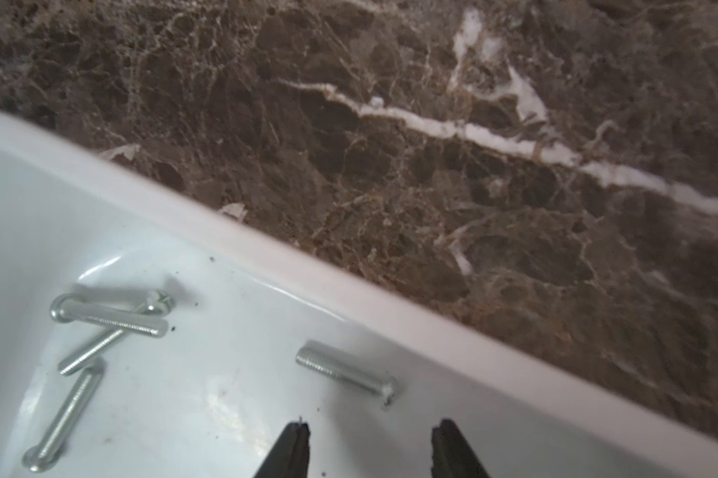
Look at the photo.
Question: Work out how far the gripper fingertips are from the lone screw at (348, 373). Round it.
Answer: 2 centimeters.

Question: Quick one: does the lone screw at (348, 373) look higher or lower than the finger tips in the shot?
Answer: Higher.

